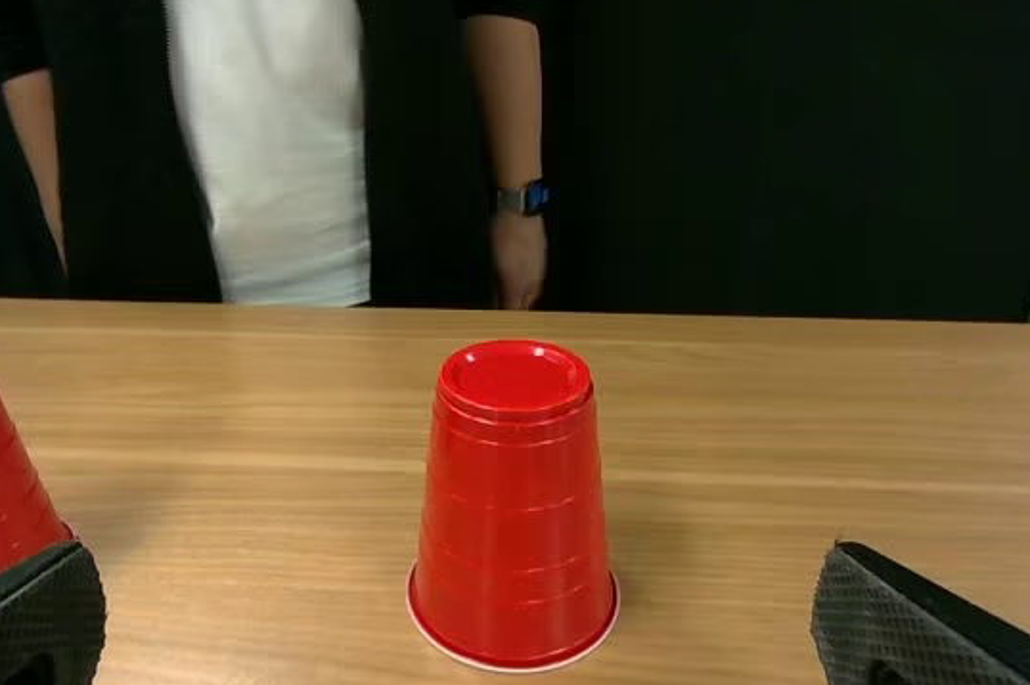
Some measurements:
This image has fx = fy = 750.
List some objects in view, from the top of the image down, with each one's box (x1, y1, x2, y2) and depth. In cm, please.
- wristwatch: [496, 178, 551, 216]; 70.9 cm
- red plastic cup: [408, 341, 618, 672]; 29.6 cm

